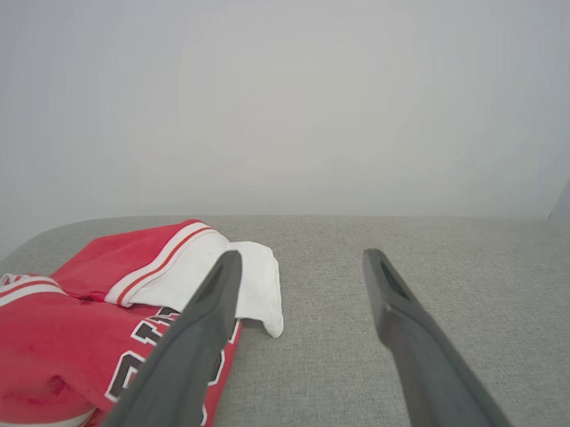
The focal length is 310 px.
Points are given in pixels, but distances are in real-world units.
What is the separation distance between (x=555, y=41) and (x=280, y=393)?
0.696m

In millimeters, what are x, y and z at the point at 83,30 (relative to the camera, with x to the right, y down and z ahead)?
(-289, -263, 442)

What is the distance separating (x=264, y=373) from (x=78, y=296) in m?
0.150

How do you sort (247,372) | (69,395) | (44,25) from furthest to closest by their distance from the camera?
(44,25)
(247,372)
(69,395)

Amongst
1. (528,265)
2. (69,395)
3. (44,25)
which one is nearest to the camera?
(69,395)

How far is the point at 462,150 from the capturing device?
1.906 feet

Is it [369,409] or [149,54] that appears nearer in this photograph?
[369,409]

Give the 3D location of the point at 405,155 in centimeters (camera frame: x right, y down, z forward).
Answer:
(23.3, -11.3, 57.9)

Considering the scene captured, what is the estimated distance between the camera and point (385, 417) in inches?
7.91

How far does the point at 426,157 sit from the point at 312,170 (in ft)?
0.744

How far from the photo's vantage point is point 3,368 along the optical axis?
168 mm

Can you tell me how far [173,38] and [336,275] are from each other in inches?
16.31

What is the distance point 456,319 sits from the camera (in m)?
0.264

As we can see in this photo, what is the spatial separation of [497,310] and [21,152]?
0.716 m

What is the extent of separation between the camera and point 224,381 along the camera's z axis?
0.701 ft

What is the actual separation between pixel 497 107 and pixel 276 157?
0.425 m

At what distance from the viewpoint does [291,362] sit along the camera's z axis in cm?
23.5

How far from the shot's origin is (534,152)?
1.942 feet

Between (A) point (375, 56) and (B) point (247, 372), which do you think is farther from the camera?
(A) point (375, 56)

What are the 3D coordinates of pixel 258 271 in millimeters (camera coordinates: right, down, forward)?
(-25, 54, 288)

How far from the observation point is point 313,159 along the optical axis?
0.570 metres

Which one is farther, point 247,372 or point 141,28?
point 141,28

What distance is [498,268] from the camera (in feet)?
1.065
